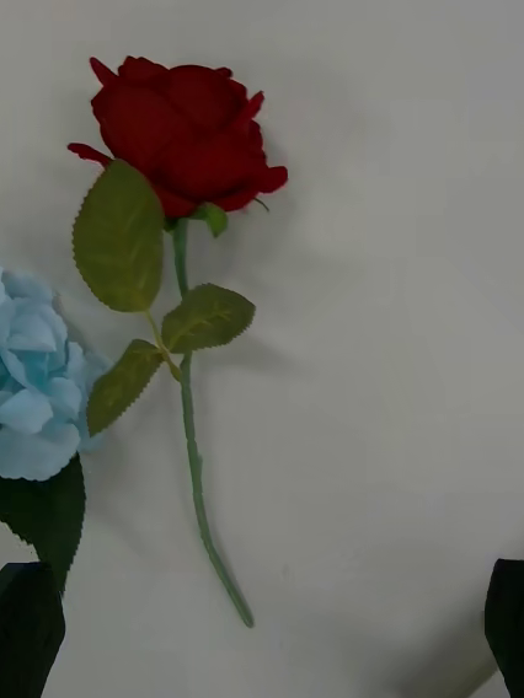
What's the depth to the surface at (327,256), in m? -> 0.250
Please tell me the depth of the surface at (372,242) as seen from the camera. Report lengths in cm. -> 24.7
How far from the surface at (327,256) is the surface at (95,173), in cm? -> 13.1
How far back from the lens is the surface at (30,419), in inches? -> 8.6
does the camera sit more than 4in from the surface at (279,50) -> Yes
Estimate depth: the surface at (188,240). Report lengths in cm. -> 25.6
